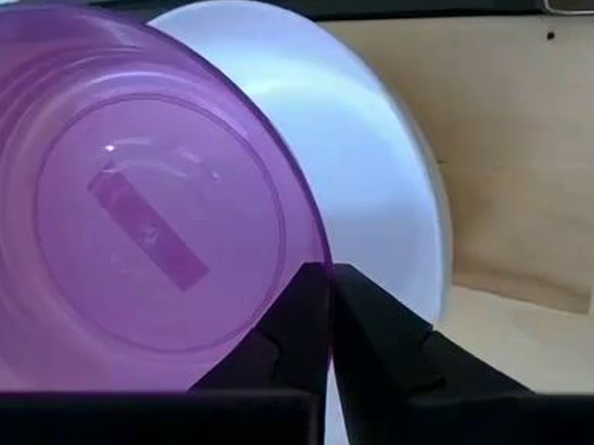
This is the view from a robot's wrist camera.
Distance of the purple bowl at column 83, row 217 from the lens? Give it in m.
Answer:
0.140 m.
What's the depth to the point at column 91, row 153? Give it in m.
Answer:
0.134 m.
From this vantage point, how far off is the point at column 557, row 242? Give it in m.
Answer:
0.163 m.
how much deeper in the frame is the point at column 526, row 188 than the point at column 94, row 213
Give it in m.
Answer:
0.026 m.
